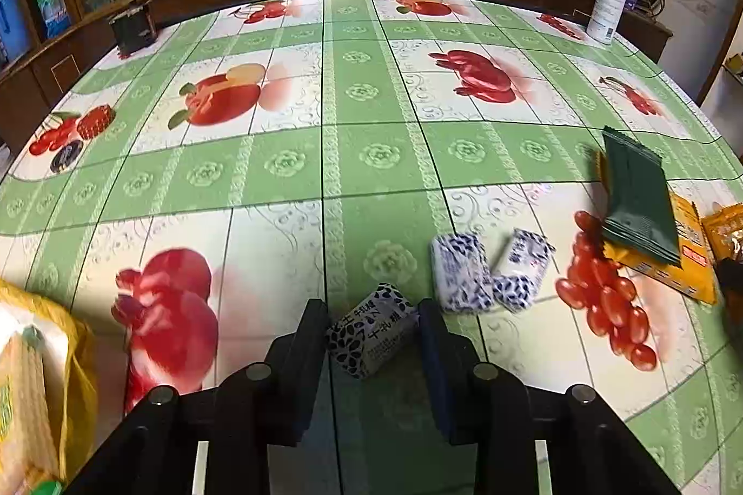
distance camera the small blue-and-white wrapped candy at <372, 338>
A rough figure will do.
0.11 m.
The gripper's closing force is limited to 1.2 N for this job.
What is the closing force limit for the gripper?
The gripper's closing force is limited to 1.2 N.
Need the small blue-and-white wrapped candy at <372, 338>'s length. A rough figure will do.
0.03 m.
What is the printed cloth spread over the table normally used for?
Covering and protecting a table
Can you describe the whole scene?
A black two-fingered gripper is at a table covered with a green and white cloth printed with red fruit. A small patterned wrapped item is between its fingers, and two similar ones lie nearby. Colourful packets sit at the left and right sides of the table.
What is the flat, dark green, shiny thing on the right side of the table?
It is a small sealed packet lying on top of a yellow-orange packet.
